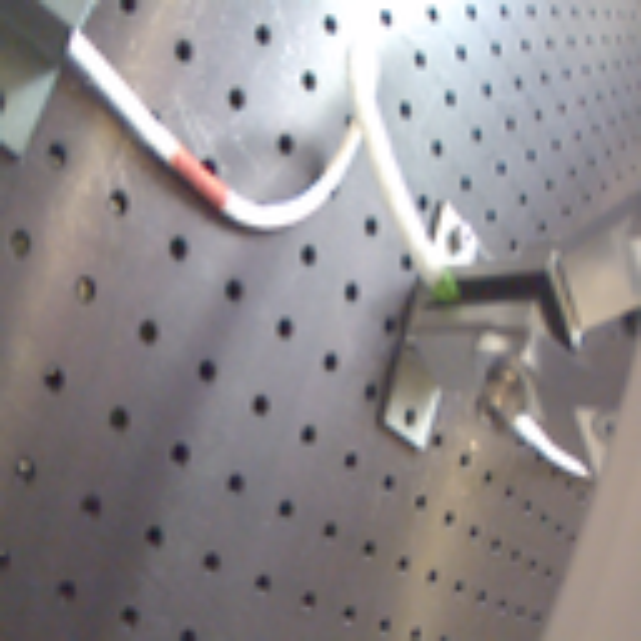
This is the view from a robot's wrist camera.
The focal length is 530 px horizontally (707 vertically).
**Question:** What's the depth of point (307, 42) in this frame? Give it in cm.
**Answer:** The camera is 21.0 centimeters from point (307, 42).

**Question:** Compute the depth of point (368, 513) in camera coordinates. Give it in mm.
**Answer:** 235 millimeters or so.

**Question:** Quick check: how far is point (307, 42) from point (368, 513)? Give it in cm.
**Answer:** It's about 15.9 centimeters.

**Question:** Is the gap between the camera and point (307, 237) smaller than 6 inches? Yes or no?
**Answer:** No

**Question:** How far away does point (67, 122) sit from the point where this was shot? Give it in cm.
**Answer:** 15.6 centimeters or so.

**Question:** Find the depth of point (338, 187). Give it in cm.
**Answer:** Its depth is about 22.2 centimeters.

